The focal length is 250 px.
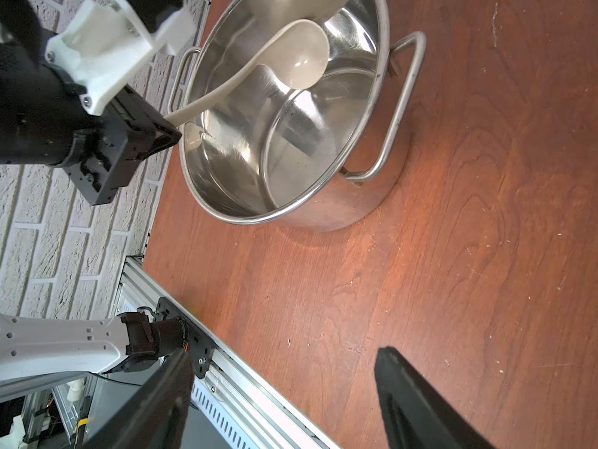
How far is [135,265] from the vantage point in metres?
0.649

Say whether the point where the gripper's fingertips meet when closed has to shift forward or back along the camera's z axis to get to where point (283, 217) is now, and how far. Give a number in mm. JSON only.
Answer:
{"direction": "forward", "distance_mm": 155}

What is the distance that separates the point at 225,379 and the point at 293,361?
14.9 cm

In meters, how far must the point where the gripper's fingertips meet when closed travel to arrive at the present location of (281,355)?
0.334

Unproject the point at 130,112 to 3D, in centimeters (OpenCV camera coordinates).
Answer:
(-13.1, -8.2, 18.8)

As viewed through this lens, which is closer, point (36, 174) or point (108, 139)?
point (108, 139)

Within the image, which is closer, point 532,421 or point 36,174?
point 532,421

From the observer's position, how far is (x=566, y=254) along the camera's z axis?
0.832ft

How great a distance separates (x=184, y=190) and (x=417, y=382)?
1.941ft

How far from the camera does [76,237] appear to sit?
59.1 centimetres

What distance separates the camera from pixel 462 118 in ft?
1.010

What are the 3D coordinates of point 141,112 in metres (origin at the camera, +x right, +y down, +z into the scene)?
(-0.129, -0.085, 0.197)

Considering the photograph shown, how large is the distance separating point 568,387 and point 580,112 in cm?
24.2

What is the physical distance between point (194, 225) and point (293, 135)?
28.6 centimetres

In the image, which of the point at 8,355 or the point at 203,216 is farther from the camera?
the point at 203,216

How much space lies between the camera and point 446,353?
29.2 cm

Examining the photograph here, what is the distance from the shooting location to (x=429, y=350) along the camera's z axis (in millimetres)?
300

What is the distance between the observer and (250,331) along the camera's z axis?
0.432 m

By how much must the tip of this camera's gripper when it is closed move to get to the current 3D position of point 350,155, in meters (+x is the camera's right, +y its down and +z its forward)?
(0.044, -0.100, 0.102)

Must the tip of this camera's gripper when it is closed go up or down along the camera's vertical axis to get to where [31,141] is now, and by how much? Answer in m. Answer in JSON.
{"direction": "up", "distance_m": 0.101}

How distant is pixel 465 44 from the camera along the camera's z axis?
31.5 cm

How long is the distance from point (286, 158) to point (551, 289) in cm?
35.6

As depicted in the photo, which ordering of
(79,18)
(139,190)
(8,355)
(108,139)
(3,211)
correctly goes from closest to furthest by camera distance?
(79,18)
(108,139)
(8,355)
(3,211)
(139,190)

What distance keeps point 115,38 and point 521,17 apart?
40.3 centimetres

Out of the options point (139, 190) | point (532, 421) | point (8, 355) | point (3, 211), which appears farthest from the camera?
point (139, 190)

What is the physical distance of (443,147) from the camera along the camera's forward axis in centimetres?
31.5

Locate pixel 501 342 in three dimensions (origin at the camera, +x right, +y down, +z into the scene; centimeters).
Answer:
(20.6, 11.2, 27.1)
